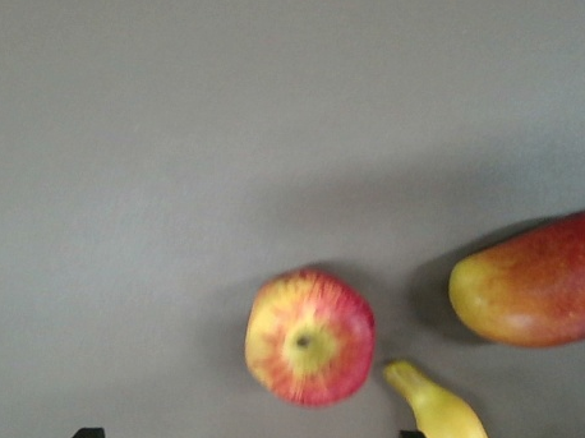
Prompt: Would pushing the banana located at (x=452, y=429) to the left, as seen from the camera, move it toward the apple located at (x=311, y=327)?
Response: yes

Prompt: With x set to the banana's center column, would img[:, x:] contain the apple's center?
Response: no

